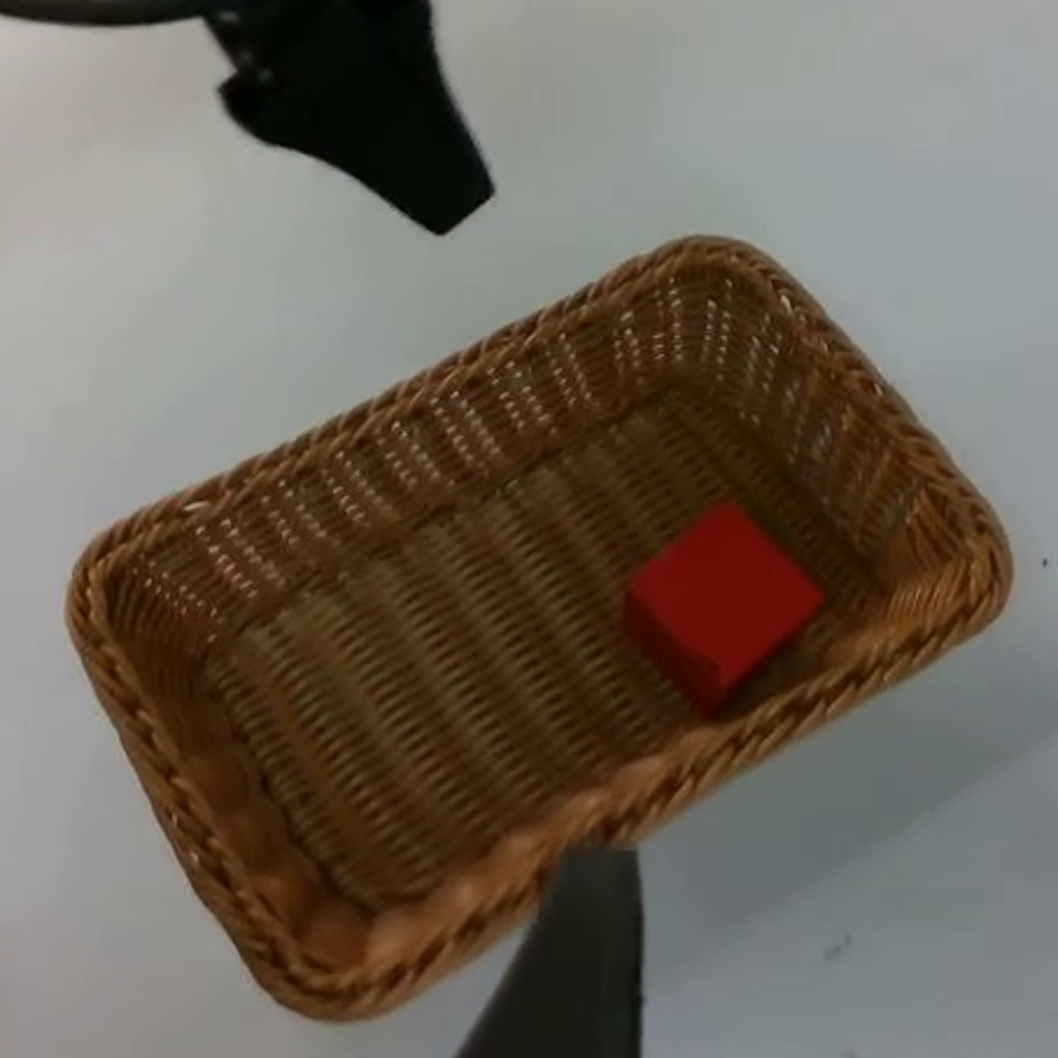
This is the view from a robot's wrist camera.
**Determine the distance from the cube near (721, 602) to the basket near (532, 343). Use cm.**
12.7 centimetres

**Would a 9.4 centimetres slot accommodate the basket widthwise? (Y/N)**
N

**What's the minimum gripper opening that fits around the cube? Use cm.**
5.9 centimetres

**Length of the basket? Use cm.**
29.9 centimetres

**Tell me the distance from the viewpoint to the basket. Use cm.**
53.8 centimetres

